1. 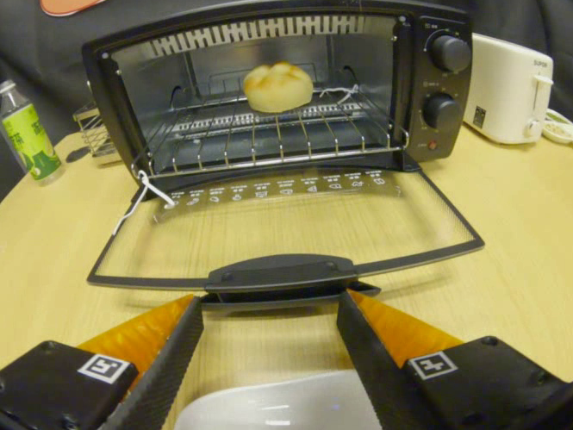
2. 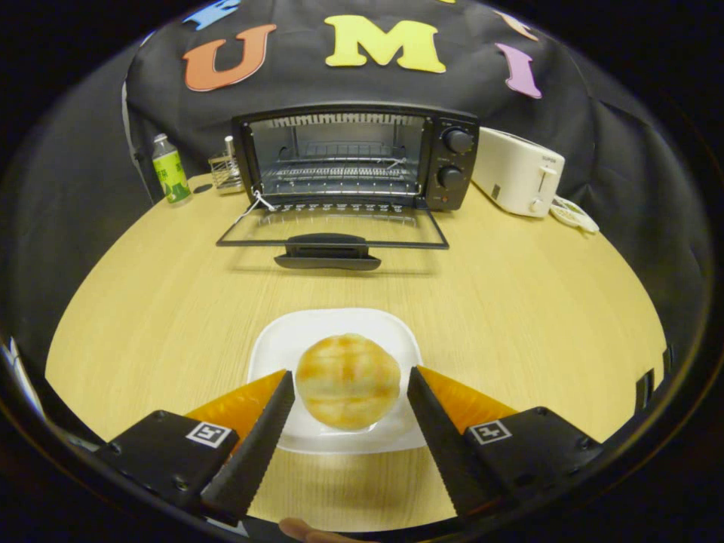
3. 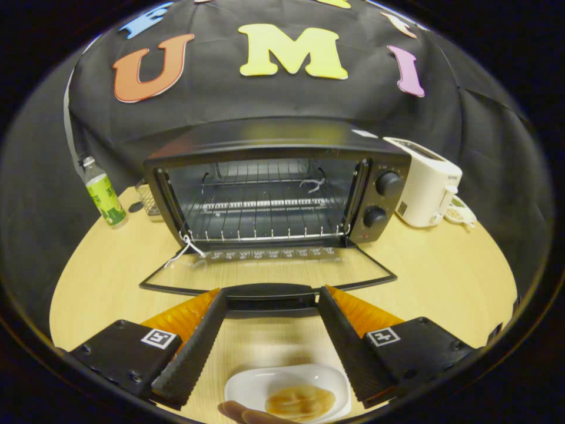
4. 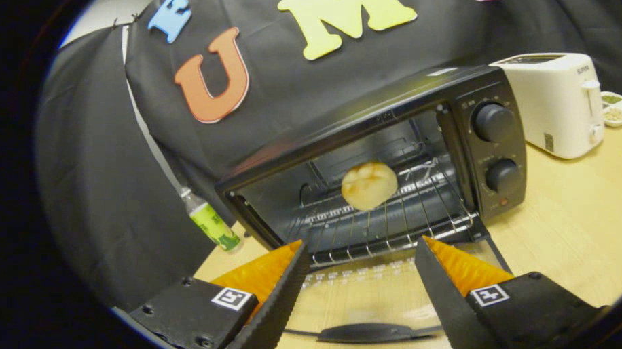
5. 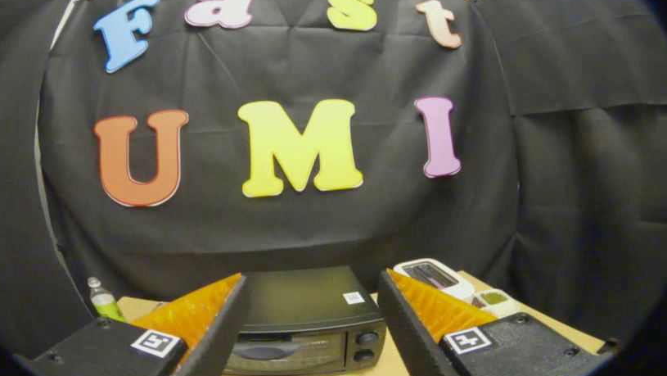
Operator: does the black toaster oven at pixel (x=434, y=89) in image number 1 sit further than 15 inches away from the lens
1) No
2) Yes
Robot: 1) No
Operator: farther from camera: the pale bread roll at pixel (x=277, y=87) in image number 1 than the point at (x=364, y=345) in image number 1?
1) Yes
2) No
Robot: 1) Yes
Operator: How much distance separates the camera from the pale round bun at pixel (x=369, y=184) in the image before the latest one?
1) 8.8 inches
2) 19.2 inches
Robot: 1) 8.8 inches
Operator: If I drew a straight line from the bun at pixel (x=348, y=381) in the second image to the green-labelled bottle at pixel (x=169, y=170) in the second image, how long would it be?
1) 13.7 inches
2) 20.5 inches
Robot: 2) 20.5 inches
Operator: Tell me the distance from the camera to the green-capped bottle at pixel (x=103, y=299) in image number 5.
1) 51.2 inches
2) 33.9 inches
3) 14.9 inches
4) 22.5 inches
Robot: 3) 14.9 inches
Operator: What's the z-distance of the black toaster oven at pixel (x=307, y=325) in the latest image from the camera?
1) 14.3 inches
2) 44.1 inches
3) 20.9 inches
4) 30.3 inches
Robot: 1) 14.3 inches
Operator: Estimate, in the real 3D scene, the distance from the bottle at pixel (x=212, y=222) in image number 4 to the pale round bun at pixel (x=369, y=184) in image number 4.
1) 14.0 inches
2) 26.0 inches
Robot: 1) 14.0 inches
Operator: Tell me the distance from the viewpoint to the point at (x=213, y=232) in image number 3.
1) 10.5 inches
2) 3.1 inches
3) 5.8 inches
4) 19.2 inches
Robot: 1) 10.5 inches
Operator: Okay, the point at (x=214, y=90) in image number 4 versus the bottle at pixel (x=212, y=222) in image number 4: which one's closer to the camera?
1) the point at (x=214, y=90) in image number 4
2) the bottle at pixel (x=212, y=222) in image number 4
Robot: 2) the bottle at pixel (x=212, y=222) in image number 4
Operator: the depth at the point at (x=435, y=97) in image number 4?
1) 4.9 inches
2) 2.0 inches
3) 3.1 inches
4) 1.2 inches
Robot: 1) 4.9 inches
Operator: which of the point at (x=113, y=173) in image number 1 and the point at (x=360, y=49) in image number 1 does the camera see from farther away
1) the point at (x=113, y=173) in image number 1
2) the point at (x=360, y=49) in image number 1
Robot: 1) the point at (x=113, y=173) in image number 1
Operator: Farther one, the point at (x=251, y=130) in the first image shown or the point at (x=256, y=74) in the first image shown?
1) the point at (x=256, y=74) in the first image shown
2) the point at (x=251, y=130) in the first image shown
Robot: 2) the point at (x=251, y=130) in the first image shown
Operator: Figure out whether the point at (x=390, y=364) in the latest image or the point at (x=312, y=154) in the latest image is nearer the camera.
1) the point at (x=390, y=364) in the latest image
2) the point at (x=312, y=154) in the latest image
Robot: 1) the point at (x=390, y=364) in the latest image
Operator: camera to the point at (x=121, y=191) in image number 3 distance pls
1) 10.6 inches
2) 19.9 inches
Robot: 2) 19.9 inches
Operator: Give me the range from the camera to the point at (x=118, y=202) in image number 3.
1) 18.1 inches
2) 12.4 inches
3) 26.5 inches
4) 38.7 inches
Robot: 2) 12.4 inches
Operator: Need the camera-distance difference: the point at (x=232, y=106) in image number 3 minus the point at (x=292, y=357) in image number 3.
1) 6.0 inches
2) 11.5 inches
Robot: 2) 11.5 inches
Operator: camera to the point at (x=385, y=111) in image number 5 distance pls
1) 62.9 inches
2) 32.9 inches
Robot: 2) 32.9 inches
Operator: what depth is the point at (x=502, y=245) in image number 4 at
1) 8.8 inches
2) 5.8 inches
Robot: 2) 5.8 inches
